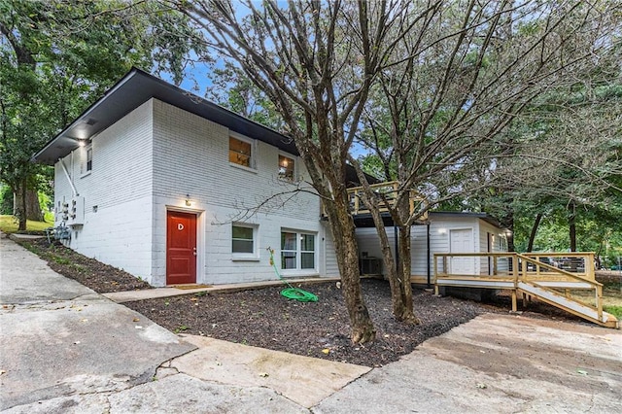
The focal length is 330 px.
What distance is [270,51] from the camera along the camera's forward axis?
5.86 m

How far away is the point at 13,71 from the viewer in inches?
451

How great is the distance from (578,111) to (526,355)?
164 inches

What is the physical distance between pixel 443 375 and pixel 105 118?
387 inches

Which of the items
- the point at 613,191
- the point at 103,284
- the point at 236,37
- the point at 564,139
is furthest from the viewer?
the point at 613,191

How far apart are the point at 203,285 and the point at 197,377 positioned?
17.2 feet

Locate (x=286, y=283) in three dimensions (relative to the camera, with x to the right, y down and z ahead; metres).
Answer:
(-0.73, 2.24, 9.79)

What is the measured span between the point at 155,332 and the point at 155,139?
501cm

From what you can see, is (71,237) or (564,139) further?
(71,237)

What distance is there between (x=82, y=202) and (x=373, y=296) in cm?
926

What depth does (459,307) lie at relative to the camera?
357 inches

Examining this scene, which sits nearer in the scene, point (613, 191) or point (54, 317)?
point (54, 317)

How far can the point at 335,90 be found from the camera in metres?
8.05

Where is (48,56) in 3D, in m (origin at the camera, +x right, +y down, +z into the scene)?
(-9.97, -5.69, 12.66)

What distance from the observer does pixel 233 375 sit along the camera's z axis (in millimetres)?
3477

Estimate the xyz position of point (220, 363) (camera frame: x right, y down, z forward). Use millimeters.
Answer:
(-1024, 1769, 3764)

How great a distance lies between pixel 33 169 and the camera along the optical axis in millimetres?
13398

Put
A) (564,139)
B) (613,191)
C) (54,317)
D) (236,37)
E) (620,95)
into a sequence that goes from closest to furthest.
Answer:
(236,37)
(54,317)
(564,139)
(620,95)
(613,191)

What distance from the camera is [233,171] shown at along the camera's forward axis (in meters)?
9.84

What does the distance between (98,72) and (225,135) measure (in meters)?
7.38

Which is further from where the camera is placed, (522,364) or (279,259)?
(279,259)

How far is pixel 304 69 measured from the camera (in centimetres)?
468

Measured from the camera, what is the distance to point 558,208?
1298 cm
